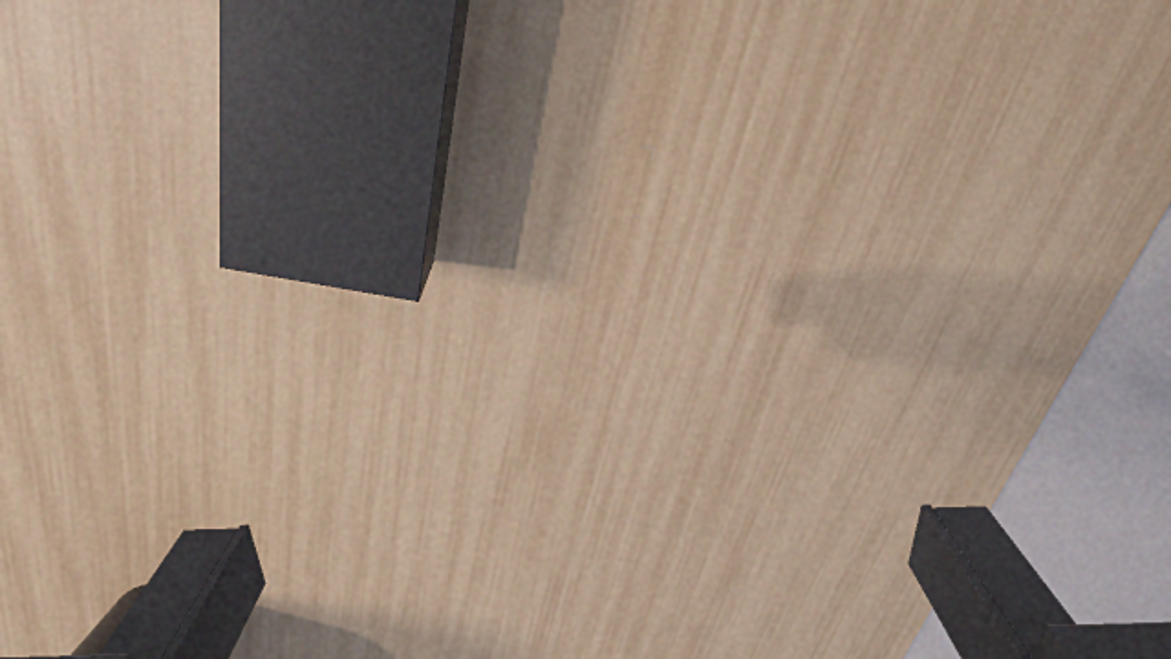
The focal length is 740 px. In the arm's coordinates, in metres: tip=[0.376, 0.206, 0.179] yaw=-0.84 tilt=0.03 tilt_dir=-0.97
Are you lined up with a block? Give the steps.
Block: at (337, 138)
Spot straight below the gripper: (565, 245)
Offset right in the image: about -0.059 m
Offset up in the image: about 0.045 m
Image right, in the arm's axes = (cos(yaw), sin(yaw)) = (cos(-0.84), sin(-0.84)) = (0.667, -0.745)
Image up, in the arm's axes = (-sin(yaw), cos(yaw)) = (0.745, 0.667)
Move = offset right * image right + offset up * image up = -0.059 * (0.667, -0.745) + 0.045 * (0.745, 0.667) = (-0.006, 0.074) m
New position = tip + move = (0.376, 0.206) + (-0.006, 0.074) = (0.370, 0.280) m
Distance to move = sqrt((-0.006)^2 + 0.074^2) = 0.074 m
Lined up (within 0.02 m)? 0.074 >= 0.02, so no
